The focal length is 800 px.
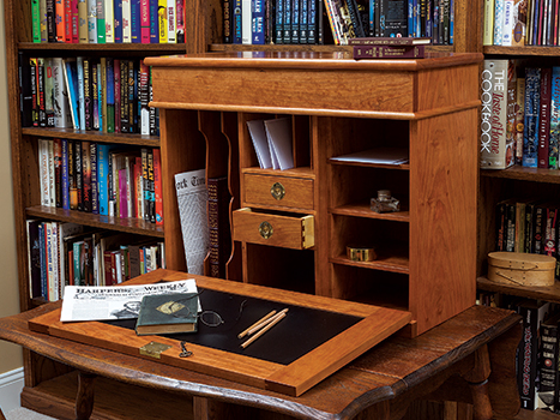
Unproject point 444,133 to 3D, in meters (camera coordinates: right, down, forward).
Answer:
(0.36, -0.16, 1.73)

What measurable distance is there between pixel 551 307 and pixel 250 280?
2.63 ft

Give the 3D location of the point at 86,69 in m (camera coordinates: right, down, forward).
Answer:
(-0.67, -0.49, 2.75)

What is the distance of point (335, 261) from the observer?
185cm

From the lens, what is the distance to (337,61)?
66.0 inches

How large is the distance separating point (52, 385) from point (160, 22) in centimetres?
145

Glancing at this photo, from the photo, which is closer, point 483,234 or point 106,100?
point 483,234

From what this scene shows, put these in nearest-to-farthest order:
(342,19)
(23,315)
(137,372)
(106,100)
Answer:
(137,372) → (23,315) → (342,19) → (106,100)

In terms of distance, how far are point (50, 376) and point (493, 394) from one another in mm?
1837

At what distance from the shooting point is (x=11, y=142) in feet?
9.62

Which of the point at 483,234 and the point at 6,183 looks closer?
the point at 483,234

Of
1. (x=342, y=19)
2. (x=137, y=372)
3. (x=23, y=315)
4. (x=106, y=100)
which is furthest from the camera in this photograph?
(x=106, y=100)

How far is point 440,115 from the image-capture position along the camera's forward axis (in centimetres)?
170

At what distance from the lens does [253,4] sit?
2280 millimetres

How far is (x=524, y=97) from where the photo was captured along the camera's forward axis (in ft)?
6.52

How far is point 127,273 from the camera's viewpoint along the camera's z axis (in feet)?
9.08

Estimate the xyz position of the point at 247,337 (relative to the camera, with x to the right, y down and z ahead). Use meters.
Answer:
(-0.06, 0.26, 1.59)

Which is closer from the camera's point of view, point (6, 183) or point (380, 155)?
point (380, 155)

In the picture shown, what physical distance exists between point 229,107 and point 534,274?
0.85 meters

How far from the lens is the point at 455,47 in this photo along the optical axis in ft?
6.32

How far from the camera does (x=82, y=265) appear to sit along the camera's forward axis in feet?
9.46

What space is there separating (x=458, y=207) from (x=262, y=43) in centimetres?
80

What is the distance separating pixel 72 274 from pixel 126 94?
72cm
